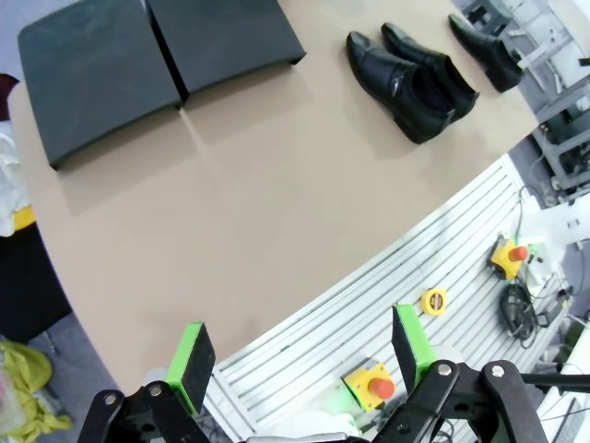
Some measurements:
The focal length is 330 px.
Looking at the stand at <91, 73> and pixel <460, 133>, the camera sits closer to the stand at <91, 73>.
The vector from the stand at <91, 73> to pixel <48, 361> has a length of 47 inches.
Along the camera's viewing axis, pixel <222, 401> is 22 inches out.
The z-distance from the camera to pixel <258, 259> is 19 inches.
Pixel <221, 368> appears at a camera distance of 22 inches.
